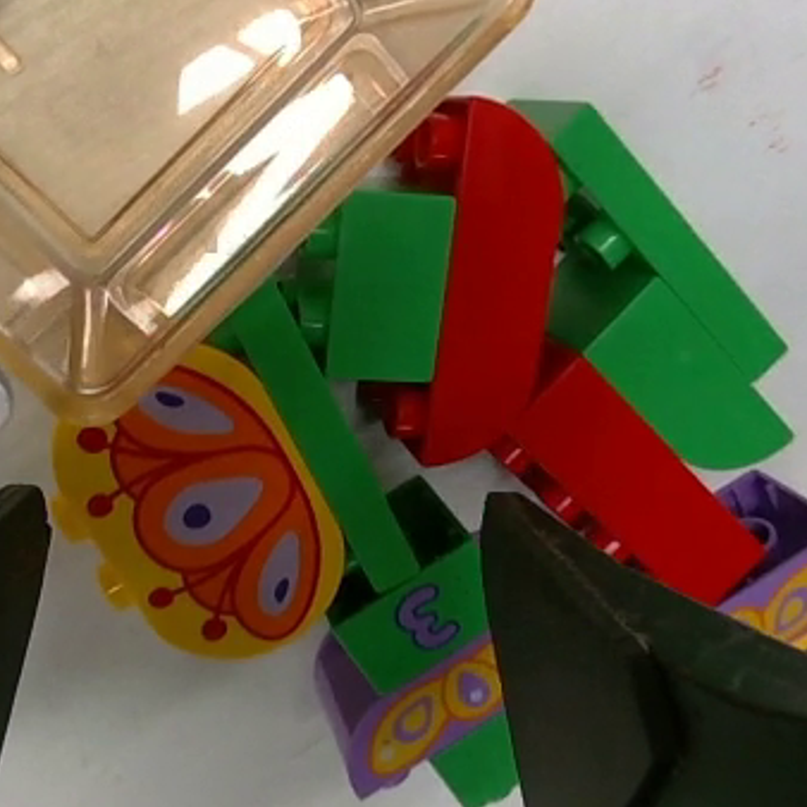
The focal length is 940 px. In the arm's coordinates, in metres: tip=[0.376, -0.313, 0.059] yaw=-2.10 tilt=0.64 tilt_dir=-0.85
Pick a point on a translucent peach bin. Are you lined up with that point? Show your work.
Translucent peach bin: at (201, 20)
Where the gripper would land, going straight down: (245, 482)
Error right in the image ≈ -0.002 m
Error up in the image ≈ 0.077 m
Image right, in the arm's axes = (cos(yaw), sin(yaw)) = (cos(-2.10), sin(-2.10)) = (-0.505, -0.863)
Image up, in the arm's axes = (-sin(yaw), cos(yaw)) = (0.863, -0.505)
Move = error right × image right + error up × image up = -0.002 × (-0.505, -0.863) + 0.077 × (0.863, -0.505) = (0.067, -0.037) m
New position = tip + move = (0.376, -0.313) + (0.067, -0.037) = (0.443, -0.350) m
Distance to move = √(0.067² + (-0.037)²) = 0.077 m
Lined up (within 0.02 m)? 0.077 ≥ 0.02, so no
